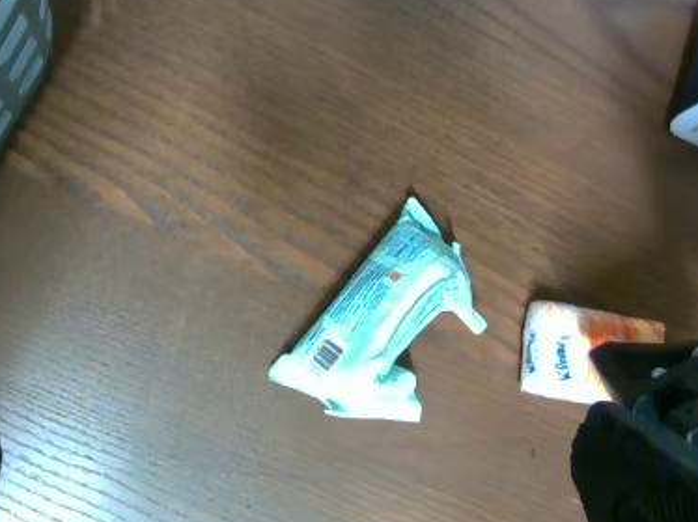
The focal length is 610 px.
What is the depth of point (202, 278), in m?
0.341
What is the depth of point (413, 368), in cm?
35.2
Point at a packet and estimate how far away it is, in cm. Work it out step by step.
Pixel: (409, 284)
Edge pixels: (329, 412), (460, 254)
Apparent size = sqrt((460 - 329)^2 + (412 - 254)^2) = 205 px
Real size ≈ 11.0 cm
Distance from the camera = focal length * real size / apparent size = 610 * 11.0 / 205 = 32.7 cm
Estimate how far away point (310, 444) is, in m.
0.339
